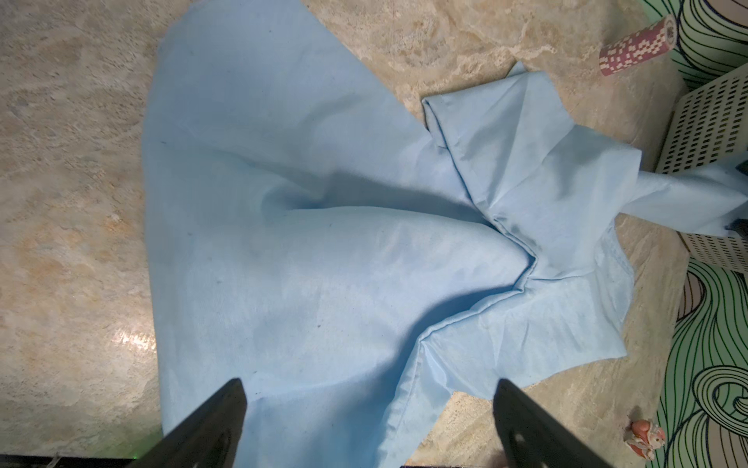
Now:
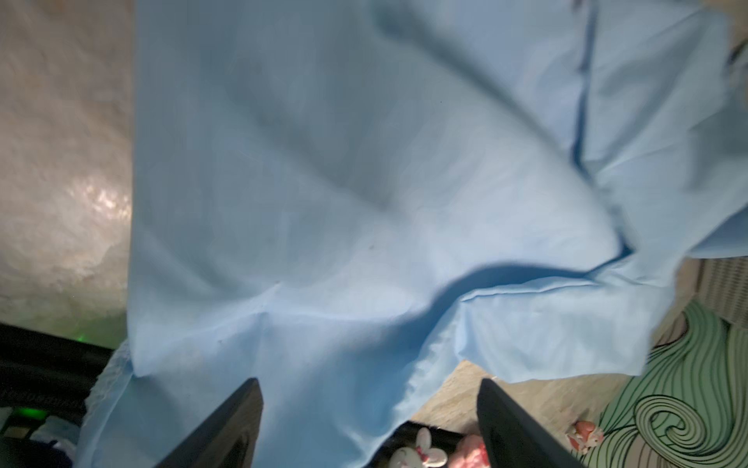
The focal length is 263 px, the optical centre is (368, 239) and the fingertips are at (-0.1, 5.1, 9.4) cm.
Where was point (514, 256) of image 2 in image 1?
[451, 290]
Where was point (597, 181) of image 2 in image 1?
[489, 215]
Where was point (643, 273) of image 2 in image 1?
[560, 270]
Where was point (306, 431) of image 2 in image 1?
out of view
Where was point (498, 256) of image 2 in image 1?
[438, 295]
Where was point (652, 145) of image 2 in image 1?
[518, 177]
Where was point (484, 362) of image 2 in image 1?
[465, 386]
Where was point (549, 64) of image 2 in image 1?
[418, 155]
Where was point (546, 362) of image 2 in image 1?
[517, 369]
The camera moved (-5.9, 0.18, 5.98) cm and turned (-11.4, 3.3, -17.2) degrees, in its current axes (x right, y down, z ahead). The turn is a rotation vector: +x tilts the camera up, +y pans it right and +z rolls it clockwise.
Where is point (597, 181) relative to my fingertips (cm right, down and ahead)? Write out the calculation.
Match in image 1: (489, 215)
Lens distortion: small
Corrected for the turn = (489, 215) rotated by (11.4, -3.3, 17.2) degrees = (483, 198)
Parallax in x = 483 − 597 = -114 px
Pixels from centre = 483 − 368 = 115 px
Depth = (focal length × move right − pixels from centre × move ahead) / parallax = (263 × (-5.9) − 115 × 5.98) / (-114) = (-1551.7 − 687.7) / (-114) = -2239.4 / (-114) = 19.6 cm
Right of the camera ≈ 17.1 cm
Down from the camera ≈ -4.1 cm
Offset = (right, down, depth) − fingertips = (17.1, -4.1, 19.6) − (-0.1, 5.1, 9.4) = (17.2, -9.2, 10.2) cm
Would closing now pinch that exact spot? no
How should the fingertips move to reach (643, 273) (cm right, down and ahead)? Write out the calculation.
Match in image 1: (560, 270)
Lens distortion: small
Corrected for the turn = (560, 270) rotated by (11.4, -3.3, 17.2) degrees = (525, 268)
Parallax in x = 525 − 643 = -118 px
Pixels from centre = 525 − 368 = 157 px
Depth = (focal length × move right − pixels from centre × move ahead) / parallax = (263 × (-5.9) − 157 × 5.98) / (-118) = (-1551.7 − 938.86) / (-118) = -2490.56 / (-118) = 21.1 cm
Right of the camera ≈ 22.2 cm
Down from the camera ≈ 2.5 cm
Offset = (right, down, depth) − fingertips = (22.2, 2.5, 21.1) − (-0.1, 5.1, 9.4) = (22.3, -2.6, 11.7) cm
Would closing now pinch that exact spot? no
